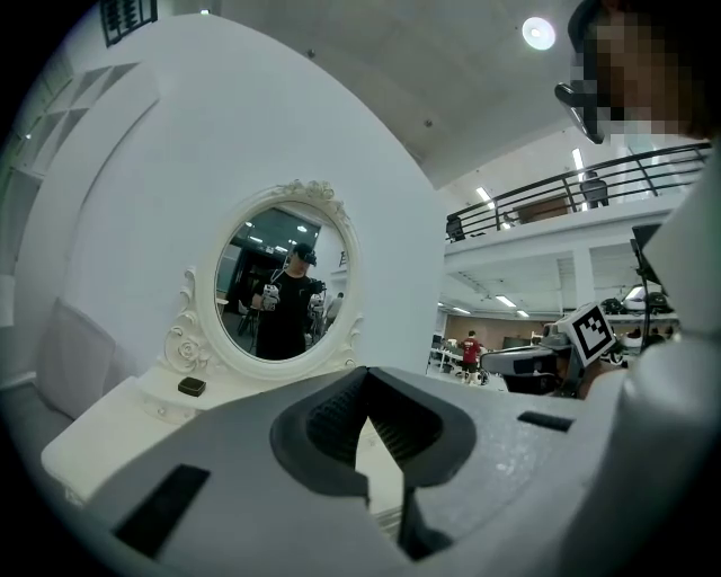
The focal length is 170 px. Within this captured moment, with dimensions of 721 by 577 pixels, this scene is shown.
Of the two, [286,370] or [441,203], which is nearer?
[286,370]

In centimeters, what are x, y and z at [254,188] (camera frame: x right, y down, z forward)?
(-36.8, -32.5, 47.1)

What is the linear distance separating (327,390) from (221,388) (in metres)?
0.56

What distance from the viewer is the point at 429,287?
92.8cm

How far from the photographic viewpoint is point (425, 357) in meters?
0.89

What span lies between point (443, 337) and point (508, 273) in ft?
13.14

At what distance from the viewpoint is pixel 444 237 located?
41.58 inches

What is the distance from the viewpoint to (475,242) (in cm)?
259.0

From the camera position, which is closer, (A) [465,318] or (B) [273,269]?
(B) [273,269]

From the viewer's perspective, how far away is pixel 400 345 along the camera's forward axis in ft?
2.59

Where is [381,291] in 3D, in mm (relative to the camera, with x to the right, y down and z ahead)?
(79, 28, 736)

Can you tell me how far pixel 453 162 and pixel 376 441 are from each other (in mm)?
5690

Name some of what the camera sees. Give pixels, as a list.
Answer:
- oval mirror (282,286)

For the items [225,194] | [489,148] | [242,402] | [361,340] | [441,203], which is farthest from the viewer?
[489,148]

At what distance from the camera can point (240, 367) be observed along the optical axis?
0.42 meters

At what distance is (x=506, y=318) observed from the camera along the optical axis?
5338mm

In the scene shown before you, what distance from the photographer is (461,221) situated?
3.29m

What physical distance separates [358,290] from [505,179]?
614.4 cm
